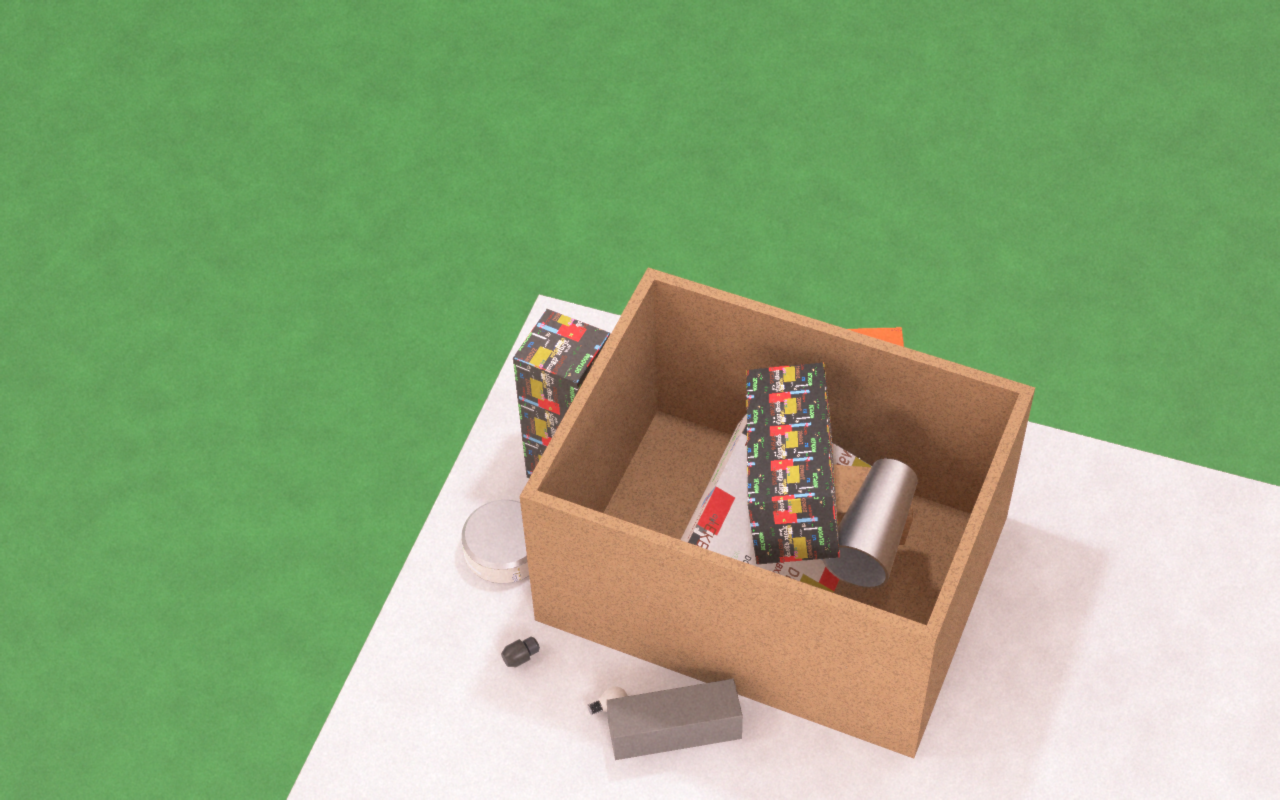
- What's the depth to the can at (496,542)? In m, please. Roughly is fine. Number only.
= 2.0
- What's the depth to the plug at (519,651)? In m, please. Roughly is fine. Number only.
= 2.0
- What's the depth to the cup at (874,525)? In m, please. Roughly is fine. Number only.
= 1.9
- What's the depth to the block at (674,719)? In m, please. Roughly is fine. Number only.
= 1.9
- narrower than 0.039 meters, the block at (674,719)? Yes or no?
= no
